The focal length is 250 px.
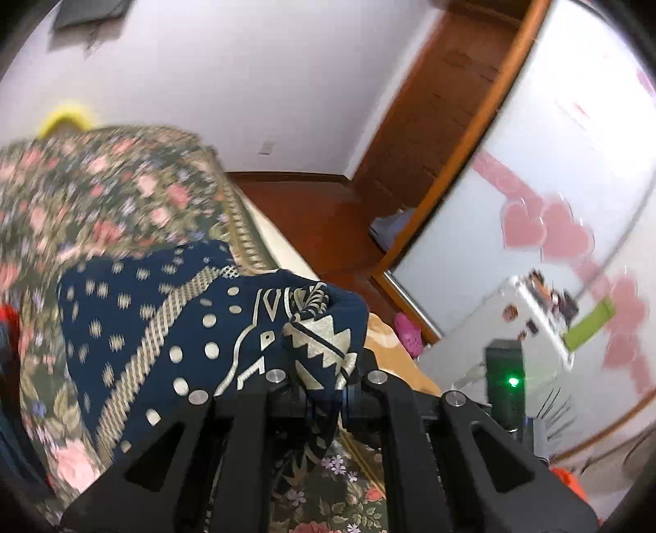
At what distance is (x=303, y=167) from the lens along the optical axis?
5.965 ft

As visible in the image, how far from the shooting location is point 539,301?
51.7cm

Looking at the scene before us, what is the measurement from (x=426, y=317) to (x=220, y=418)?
1.201 meters

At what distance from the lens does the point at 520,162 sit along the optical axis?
69.8 centimetres

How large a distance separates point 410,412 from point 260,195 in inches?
62.95

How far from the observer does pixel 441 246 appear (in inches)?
40.33

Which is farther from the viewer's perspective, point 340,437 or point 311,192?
point 311,192

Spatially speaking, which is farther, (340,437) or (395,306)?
(395,306)

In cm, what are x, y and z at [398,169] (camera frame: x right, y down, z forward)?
(51.4, -69.7, 172.8)

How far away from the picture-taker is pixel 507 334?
22.47 inches

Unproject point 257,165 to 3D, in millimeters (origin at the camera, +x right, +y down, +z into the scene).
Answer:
(-475, -661, 1546)

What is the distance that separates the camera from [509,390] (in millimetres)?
105

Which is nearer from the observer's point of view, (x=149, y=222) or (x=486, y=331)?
(x=149, y=222)

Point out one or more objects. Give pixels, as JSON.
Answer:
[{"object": "navy patterned garment", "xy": [172, 328]}, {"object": "floral bedspread", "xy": [103, 197]}]

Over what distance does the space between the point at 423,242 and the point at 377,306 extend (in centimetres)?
38.5

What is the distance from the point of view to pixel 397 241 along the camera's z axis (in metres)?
1.155

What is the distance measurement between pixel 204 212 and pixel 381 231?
1.243m

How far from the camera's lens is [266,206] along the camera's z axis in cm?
146.1
